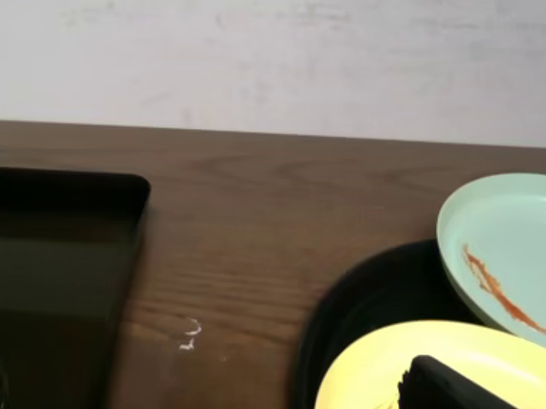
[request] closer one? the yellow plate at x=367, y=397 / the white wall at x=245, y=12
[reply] It's the yellow plate.
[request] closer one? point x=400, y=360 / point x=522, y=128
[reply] It's point x=400, y=360.
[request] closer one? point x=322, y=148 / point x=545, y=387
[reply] It's point x=545, y=387.
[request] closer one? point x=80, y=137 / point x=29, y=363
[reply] It's point x=29, y=363.
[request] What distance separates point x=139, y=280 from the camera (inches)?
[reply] I'd say 14.0 inches.
